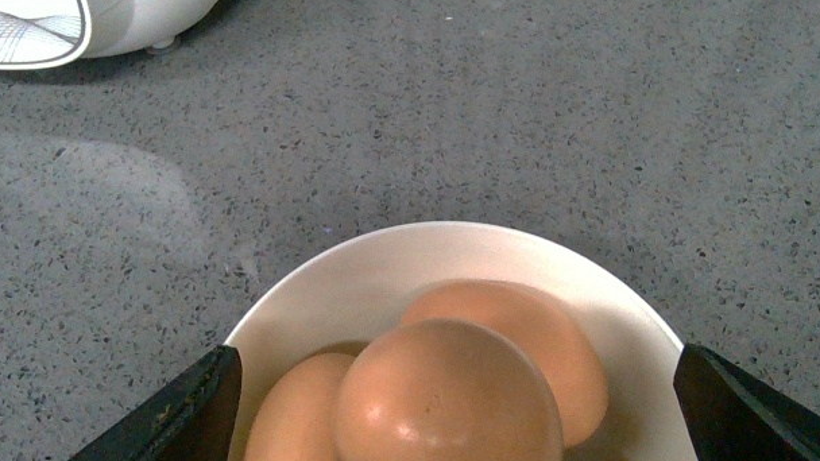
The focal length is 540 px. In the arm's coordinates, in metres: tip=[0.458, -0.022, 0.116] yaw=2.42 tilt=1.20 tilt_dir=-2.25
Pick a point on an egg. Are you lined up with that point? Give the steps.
Egg: at (448, 442)
Where the gripper would land if lowered straight down: (445, 361)
Error right in the image: about 0.000 m
Error up in the image: about -0.018 m
Image right, in the arm's axes = (cos(yaw), sin(yaw)) = (cos(2.42), sin(2.42)) = (-0.751, 0.661)
Image up, in the arm's axes = (-sin(yaw), cos(yaw)) = (-0.661, -0.751)
Move = error right * image right + error up * image up = 0.000 * (-0.751, 0.661) + (-0.018) * (-0.661, -0.751) = (0.012, 0.014) m
New position = tip + move = (0.458, -0.022) + (0.012, 0.014) = (0.470, -0.008) m
Length of the move = sqrt(0.012^2 + 0.014^2) = 0.018 m
Lined up (within 0.02 m)? 0.018 < 0.02, so yes
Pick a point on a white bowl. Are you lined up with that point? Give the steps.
White bowl: at (349, 294)
Where the gripper would land if lowered straight down: (445, 361)
Error right in the image: about -0.025 m
Error up in the image: about 0.033 m
Image right, in the arm's axes = (cos(yaw), sin(yaw)) = (cos(2.42), sin(2.42)) = (-0.751, 0.661)
Image up, in the arm's axes = (-sin(yaw), cos(yaw)) = (-0.661, -0.751)
Move = error right * image right + error up * image up = -0.025 * (-0.751, 0.661) + 0.033 * (-0.661, -0.751) = (-0.003, -0.041) m
New position = tip + move = (0.458, -0.022) + (-0.003, -0.041) = (0.455, -0.063) m
Length of the move = sqrt((-0.003)^2 + (-0.041)^2) = 0.041 m
Lined up (within 0.02 m)? 0.041 >= 0.02, so no
